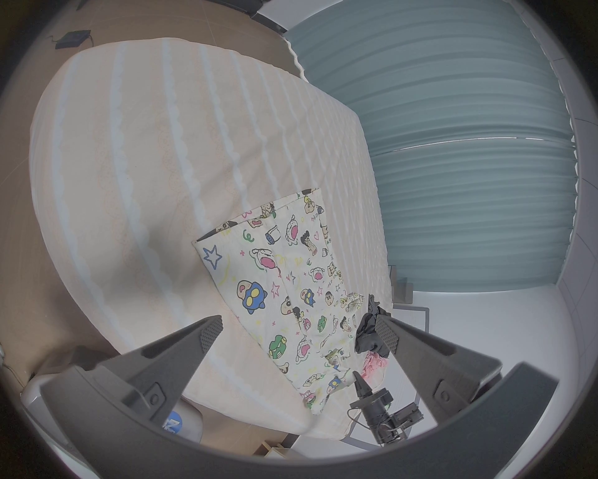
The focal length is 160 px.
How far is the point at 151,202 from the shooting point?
0.138m

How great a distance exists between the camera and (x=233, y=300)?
20.8 cm

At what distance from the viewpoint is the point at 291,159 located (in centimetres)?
34.4

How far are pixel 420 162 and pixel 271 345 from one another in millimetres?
1643

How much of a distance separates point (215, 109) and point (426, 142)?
1573mm

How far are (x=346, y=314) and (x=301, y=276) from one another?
309mm

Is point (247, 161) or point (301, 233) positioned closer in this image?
point (247, 161)

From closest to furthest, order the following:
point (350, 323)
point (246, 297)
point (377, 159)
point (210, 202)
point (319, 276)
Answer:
point (210, 202), point (246, 297), point (319, 276), point (350, 323), point (377, 159)

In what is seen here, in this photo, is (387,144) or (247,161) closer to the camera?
(247,161)

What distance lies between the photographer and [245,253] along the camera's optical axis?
226 mm

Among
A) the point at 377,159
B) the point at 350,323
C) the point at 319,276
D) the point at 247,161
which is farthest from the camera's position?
the point at 377,159

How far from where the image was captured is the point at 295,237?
0.332 meters

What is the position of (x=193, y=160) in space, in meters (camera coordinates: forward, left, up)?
(0.177, 0.139, 0.104)

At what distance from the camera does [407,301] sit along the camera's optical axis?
161.7cm

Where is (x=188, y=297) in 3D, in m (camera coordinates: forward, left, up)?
(0.167, 0.135, -0.071)

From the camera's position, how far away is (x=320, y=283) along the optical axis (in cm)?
41.2

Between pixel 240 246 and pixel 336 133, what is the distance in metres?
0.626

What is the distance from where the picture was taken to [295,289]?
0.325m

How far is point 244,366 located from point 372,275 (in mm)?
842

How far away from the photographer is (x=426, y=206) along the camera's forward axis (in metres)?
1.253

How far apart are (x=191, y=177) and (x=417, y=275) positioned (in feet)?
7.329

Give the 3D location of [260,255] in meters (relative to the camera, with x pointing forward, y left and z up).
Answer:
(0.250, 0.060, -0.026)

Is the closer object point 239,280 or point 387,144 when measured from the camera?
point 239,280
